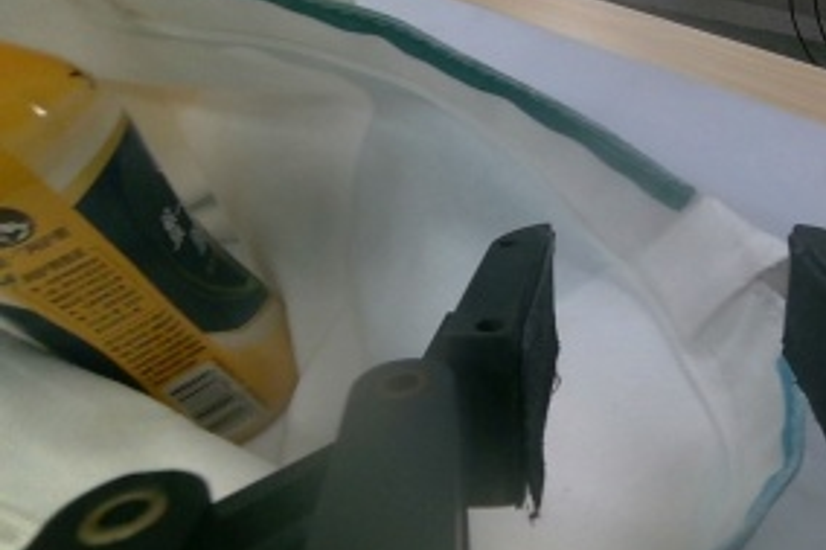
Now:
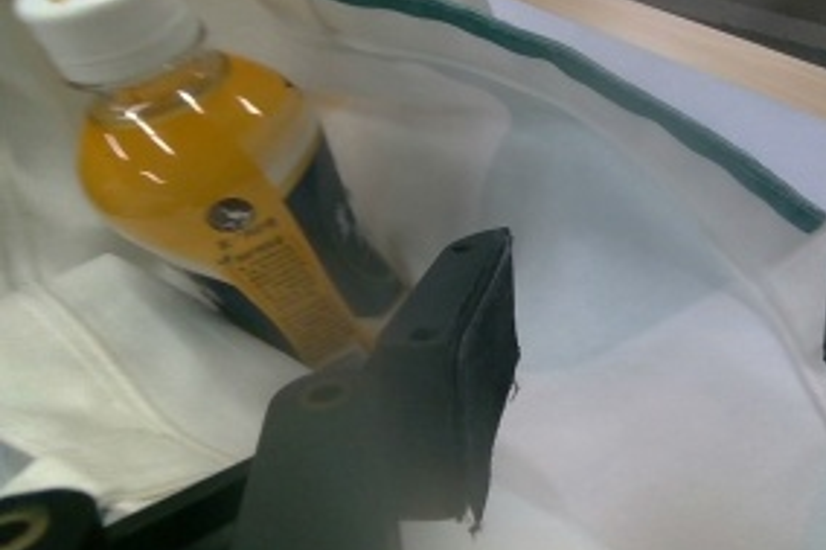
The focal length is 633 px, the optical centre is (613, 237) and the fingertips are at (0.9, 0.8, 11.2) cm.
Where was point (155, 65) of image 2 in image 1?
out of view
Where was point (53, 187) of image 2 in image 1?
out of view
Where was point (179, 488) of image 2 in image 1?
out of view
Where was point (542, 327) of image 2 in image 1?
[413, 328]
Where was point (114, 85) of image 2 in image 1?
out of view
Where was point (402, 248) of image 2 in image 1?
[269, 253]
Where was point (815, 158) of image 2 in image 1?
[718, 131]
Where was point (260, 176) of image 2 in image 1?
[37, 181]
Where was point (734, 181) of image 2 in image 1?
[595, 160]
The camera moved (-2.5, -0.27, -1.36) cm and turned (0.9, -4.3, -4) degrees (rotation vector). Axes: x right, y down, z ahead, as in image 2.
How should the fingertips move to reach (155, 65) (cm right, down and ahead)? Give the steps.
In image 1: out of view, so can't triangulate
Estimated depth ≈ 14.6 cm
Right of the camera = (x - centre x) × depth / focal length = (155 - 613) × 14.6 / 633 = -10.6 cm
Down from the camera = (y - centre y) × depth / focal length = (65 - 237) × 14.6 / 633 = -4.0 cm
Offset = (right, down, depth) - fingertips = (-10.6, -4.0, 14.6) - (0.9, 0.8, 11.2) = (-11.5, -4.8, 3.4) cm
If I closed now, would that point be between the fingertips? no
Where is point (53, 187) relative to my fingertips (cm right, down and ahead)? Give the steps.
In image 1: out of view, so can't triangulate
Estimated depth ≈ 22.6 cm
Right of the camera ≈ -20.2 cm
Down from the camera ≈ -1.8 cm
Offset = (right, down, depth) - fingertips = (-20.2, -1.8, 22.6) - (0.9, 0.8, 11.2) = (-21.1, -2.6, 11.4) cm
If I closed now, would that point be between the fingertips? no
